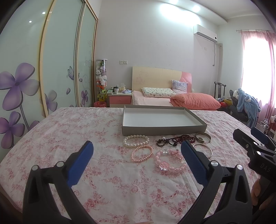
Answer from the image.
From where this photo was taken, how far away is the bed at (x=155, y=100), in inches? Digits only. 73
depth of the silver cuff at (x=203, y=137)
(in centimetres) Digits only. 34
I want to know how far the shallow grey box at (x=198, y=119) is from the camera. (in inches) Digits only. 17
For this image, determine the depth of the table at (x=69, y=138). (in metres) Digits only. 0.29
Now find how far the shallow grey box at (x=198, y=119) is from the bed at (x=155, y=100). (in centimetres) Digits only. 145
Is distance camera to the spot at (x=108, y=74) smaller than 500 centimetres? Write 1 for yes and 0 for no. 1
